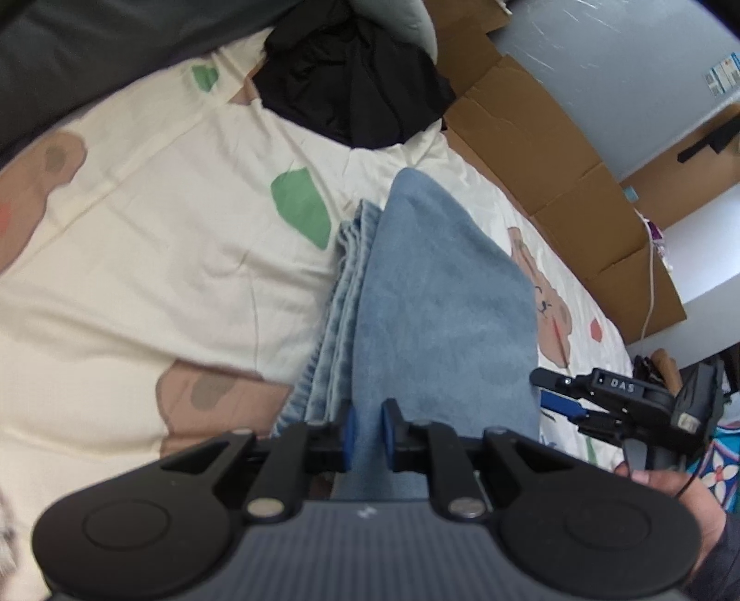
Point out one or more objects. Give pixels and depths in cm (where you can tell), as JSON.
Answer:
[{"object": "cardboard", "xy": [546, 153], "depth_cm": 55.6}, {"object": "cream bedspread", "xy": [153, 259], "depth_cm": 19.8}, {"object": "blue garment", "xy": [444, 315]}]

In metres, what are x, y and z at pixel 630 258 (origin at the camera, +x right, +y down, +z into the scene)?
(0.572, -0.149, 0.574)

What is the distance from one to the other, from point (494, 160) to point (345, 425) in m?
0.697

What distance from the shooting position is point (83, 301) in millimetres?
162

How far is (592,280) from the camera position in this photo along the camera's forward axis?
663 millimetres

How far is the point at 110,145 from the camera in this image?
195 mm

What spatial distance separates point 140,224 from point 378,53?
0.343m

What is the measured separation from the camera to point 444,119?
56.4cm

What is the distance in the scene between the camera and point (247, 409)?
20.3 cm

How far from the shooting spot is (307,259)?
258mm

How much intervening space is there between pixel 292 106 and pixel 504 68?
1.530 feet

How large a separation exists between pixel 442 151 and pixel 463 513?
1.675ft

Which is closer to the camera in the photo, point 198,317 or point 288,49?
point 198,317

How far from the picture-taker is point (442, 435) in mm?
93

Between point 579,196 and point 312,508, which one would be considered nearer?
point 312,508

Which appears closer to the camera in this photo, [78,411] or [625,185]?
[78,411]

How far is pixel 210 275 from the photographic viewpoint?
0.215m

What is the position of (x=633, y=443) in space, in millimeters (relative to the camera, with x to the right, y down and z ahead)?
(186, 81, 176)
